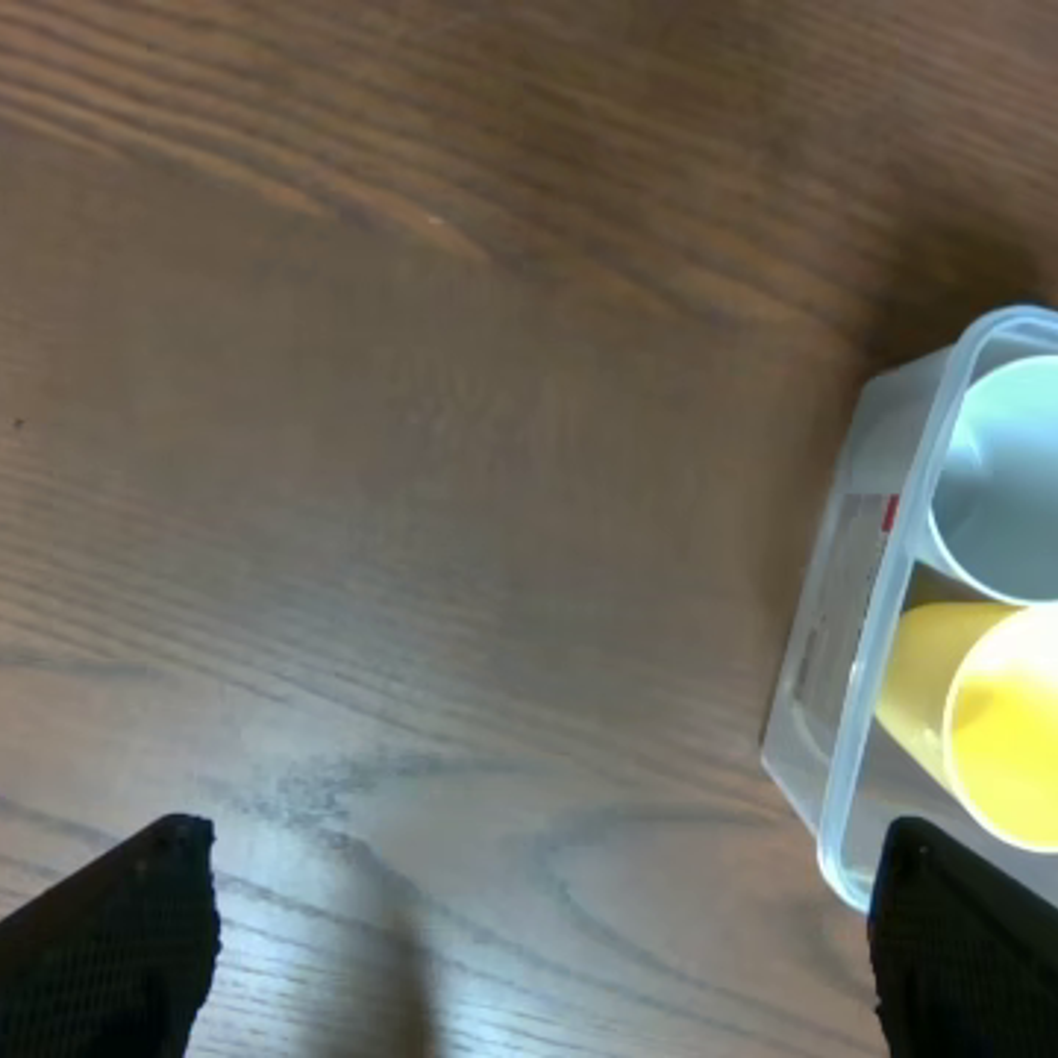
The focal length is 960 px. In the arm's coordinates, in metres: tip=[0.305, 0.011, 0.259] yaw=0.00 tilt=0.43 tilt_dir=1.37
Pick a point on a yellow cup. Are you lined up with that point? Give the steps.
Yellow cup: pixel (1030, 706)
Going straight down, the gripper lands at: (460, 590)
Gap right in the picture: about 0.191 m
Gap up in the picture: about -0.032 m
Picture right, in the arm's axes = (cos(yaw), sin(yaw)) = (cos(0.00), sin(0.00)) = (1.000, 0.000)
Picture up, in the arm's axes = (-sin(yaw), cos(yaw)) = (0.000, 1.000)
Move = gap right * picture right + gap up * picture up = 0.191 * (1.000, 0.000) + (-0.032) * (0.000, 1.000) = (0.191, -0.032) m
Goal = tip + move = (0.305, 0.011) + (0.191, -0.032) = (0.496, -0.021) m
Distance to move = sqrt(0.191^2 + (-0.032)^2) = 0.194 m
Lined up (within 0.02 m)? 0.194 >= 0.02, so no
